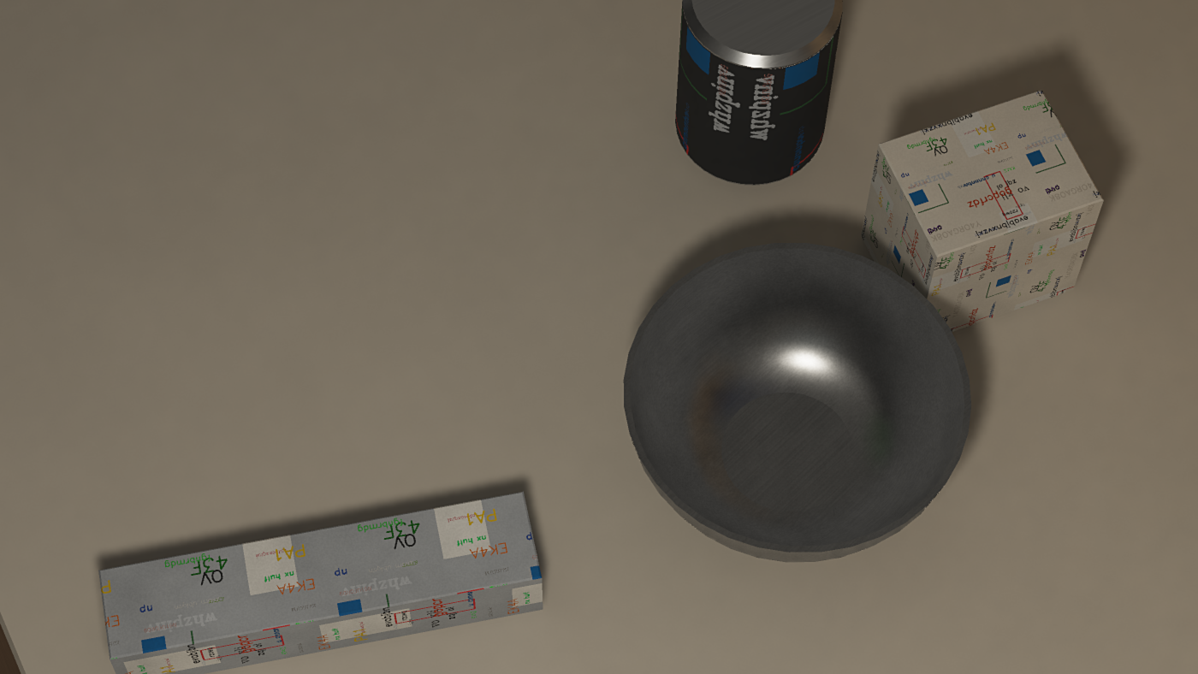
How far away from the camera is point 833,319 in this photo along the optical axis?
47.69 inches

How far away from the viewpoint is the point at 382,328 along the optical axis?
1.238 meters

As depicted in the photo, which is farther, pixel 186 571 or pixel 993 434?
pixel 993 434

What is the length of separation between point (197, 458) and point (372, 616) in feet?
0.423

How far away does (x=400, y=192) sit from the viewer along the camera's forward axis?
127.4cm

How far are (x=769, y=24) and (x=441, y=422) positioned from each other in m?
0.239

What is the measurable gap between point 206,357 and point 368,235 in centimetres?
9.9

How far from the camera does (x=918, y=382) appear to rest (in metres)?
1.192

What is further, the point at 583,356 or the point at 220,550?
the point at 583,356

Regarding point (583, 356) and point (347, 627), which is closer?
point (347, 627)

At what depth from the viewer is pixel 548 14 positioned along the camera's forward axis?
52.14 inches

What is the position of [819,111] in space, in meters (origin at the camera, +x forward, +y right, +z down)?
(1.242, 0.105, -0.108)

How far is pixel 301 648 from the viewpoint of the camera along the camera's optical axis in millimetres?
1152

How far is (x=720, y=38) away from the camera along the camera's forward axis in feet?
3.887

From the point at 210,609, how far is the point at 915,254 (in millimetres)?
355

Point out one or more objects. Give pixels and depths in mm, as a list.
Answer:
- box [323, 588]: 1134 mm

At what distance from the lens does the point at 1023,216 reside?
1.171 m

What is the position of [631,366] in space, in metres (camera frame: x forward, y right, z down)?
(1.157, 0.015, 0.013)
